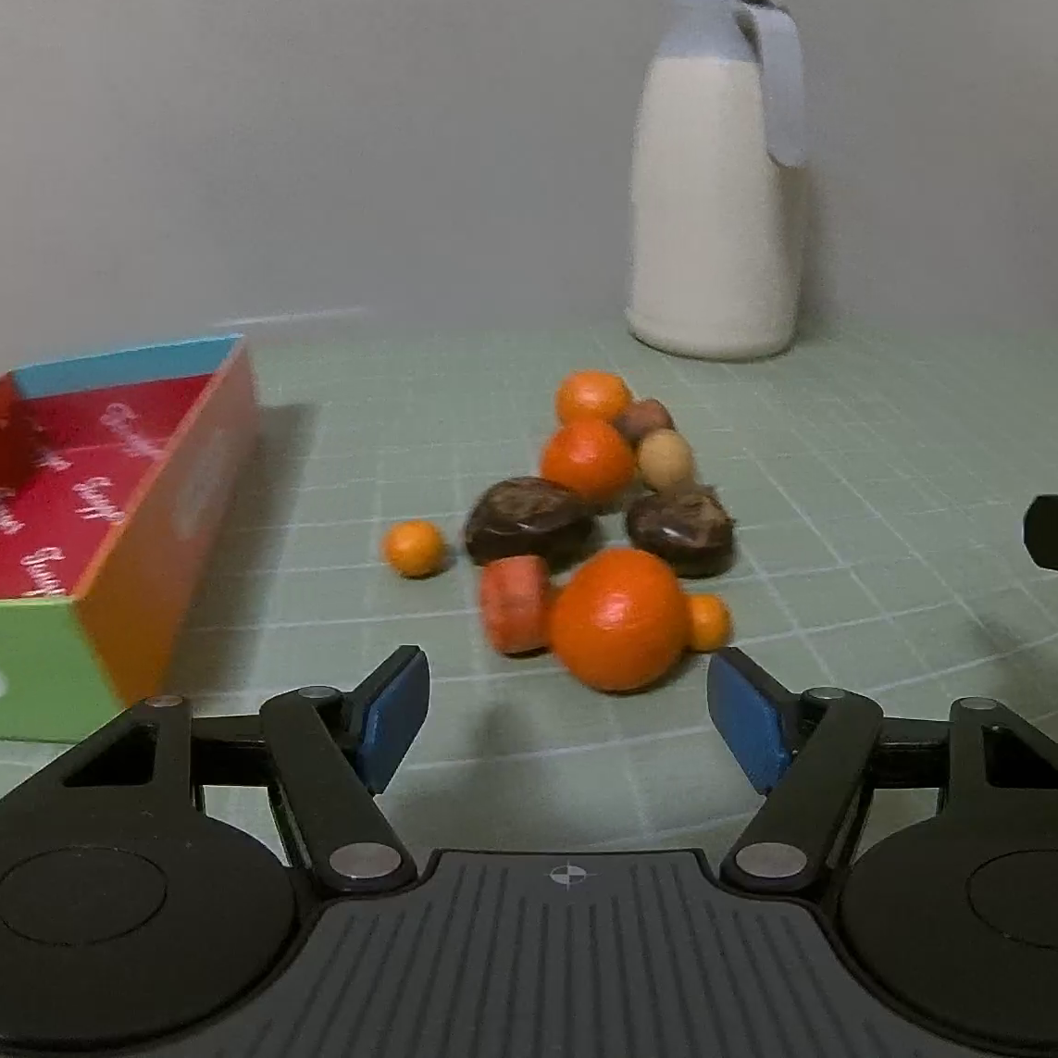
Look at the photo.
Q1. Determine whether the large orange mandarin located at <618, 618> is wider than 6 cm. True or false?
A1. false

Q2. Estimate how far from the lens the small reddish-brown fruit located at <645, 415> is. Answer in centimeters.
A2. About 31.6 cm.

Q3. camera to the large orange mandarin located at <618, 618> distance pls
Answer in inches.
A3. Roughly 7.3 in.

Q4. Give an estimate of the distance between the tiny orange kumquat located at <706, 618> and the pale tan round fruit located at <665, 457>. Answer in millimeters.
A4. Roughly 102 mm in a straight line.

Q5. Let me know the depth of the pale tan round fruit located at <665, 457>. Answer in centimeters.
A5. Estimated at 29.7 cm.

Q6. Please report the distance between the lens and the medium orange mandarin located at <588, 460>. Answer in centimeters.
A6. I'd estimate 27.4 cm.

